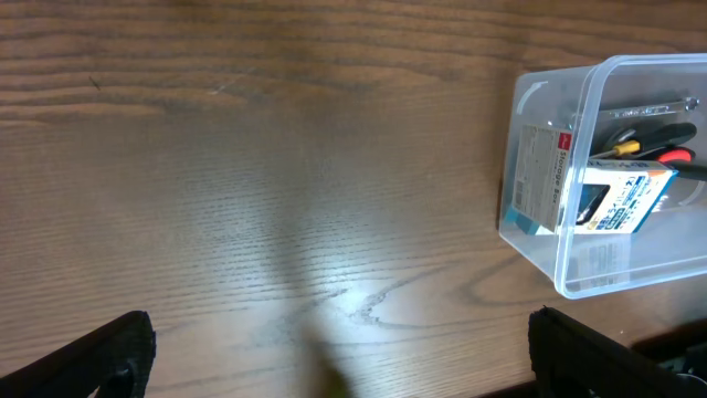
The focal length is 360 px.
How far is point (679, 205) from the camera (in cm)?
42.8
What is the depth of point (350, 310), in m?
0.358
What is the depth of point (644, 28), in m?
0.341
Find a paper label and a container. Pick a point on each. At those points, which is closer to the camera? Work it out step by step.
Paper label: at (546, 142), depth ≈ 28.5 cm
Container: at (594, 264), depth ≈ 33.2 cm
Depths: 28.5 < 33.2
Closer: paper label
